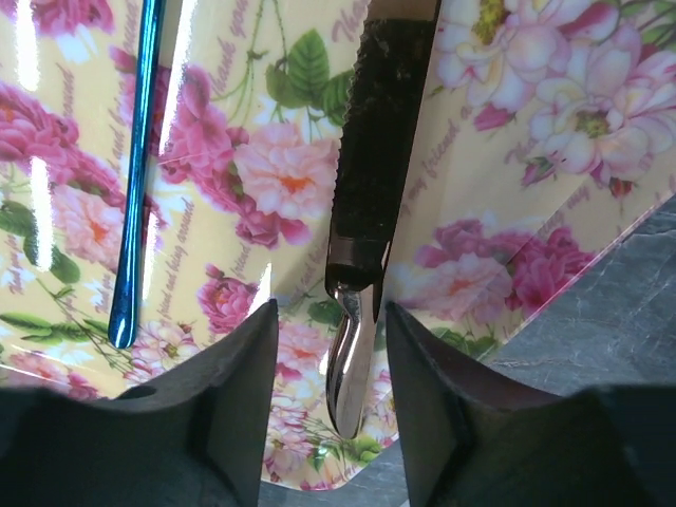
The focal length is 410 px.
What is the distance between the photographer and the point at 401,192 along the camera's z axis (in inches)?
4.25

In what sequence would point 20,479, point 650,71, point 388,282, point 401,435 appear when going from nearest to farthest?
point 20,479
point 650,71
point 401,435
point 388,282

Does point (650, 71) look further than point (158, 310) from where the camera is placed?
No

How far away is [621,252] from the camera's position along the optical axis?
0.13 meters

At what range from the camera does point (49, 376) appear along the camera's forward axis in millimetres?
210

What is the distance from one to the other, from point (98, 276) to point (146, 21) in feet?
0.32

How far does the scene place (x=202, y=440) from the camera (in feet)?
0.22

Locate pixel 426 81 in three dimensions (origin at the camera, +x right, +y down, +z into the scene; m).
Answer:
(0.022, -0.042, 0.099)

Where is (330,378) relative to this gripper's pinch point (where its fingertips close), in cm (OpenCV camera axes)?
(0.0, 2.6, 0.8)

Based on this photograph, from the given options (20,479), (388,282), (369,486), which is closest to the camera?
(20,479)

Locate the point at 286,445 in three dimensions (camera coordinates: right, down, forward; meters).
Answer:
(-0.028, 0.107, 0.231)

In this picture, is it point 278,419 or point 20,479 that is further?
point 278,419

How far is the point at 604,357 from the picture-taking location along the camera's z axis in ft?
0.53

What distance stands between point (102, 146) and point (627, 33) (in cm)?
13.6

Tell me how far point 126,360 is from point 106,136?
0.380 feet

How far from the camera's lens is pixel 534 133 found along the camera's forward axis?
105 mm

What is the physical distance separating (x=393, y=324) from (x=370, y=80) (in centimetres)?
7.4

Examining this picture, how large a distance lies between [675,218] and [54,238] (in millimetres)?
201

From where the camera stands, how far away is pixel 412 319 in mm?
127

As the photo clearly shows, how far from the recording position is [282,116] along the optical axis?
108 mm

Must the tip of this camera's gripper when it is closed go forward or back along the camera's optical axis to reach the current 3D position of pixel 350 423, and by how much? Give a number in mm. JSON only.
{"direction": "forward", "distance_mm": 29}

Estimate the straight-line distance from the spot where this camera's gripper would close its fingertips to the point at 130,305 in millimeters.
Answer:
79

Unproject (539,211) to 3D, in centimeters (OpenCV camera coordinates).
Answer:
(5.9, -1.2, 12.0)

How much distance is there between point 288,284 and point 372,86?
7.6 centimetres

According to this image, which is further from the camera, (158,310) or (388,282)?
(158,310)

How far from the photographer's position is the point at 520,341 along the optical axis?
0.16 meters

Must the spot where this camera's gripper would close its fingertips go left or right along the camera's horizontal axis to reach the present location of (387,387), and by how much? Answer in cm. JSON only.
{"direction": "right", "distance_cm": 2.5}
